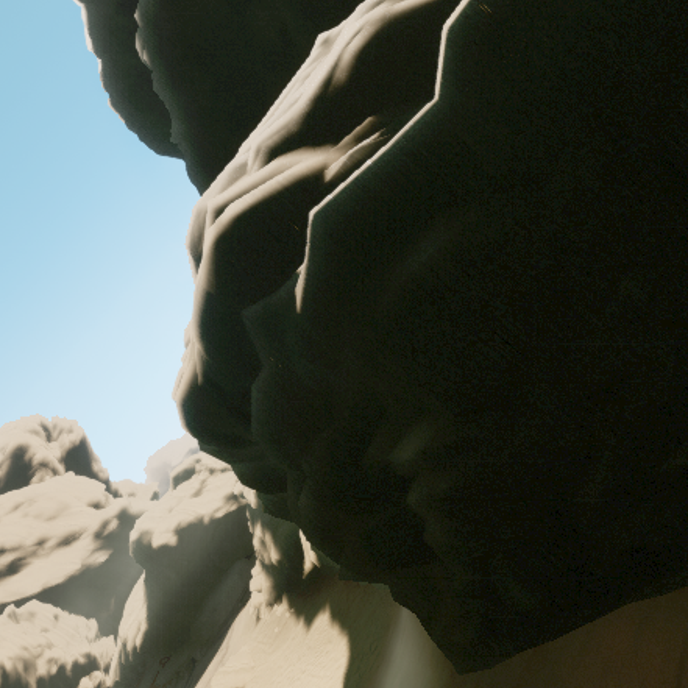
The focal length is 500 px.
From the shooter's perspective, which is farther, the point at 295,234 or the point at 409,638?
the point at 409,638

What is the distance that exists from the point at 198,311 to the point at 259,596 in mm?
36162

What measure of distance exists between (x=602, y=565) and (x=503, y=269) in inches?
119

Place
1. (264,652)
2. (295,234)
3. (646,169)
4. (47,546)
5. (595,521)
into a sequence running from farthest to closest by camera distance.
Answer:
(47,546) → (264,652) → (295,234) → (595,521) → (646,169)

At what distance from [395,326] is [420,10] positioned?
413 cm

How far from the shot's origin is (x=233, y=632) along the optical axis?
135ft

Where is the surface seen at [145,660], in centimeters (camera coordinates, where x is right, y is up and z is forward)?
(-1921, -3046, 5108)

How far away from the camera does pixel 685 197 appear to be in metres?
3.43

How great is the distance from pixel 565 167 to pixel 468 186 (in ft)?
2.33

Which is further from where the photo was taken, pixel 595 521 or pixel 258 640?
pixel 258 640

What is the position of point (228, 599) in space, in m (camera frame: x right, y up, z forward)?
(-10.04, -22.05, 45.38)

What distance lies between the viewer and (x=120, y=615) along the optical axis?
7343 cm

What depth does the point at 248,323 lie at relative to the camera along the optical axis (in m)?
5.17

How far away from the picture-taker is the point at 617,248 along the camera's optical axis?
11.9 ft

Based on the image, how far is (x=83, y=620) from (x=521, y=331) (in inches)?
3275

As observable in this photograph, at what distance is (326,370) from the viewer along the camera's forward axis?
495 cm

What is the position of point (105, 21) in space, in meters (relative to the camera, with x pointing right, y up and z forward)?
(-20.95, 28.42, 41.92)

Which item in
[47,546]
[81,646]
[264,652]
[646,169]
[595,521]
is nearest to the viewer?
[646,169]

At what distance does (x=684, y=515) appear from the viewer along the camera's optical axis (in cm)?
433

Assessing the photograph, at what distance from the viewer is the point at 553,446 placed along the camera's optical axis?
3938 mm

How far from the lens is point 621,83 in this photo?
3256 millimetres

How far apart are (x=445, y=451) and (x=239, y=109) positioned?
2139cm

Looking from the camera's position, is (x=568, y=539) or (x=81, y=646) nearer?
(x=568, y=539)
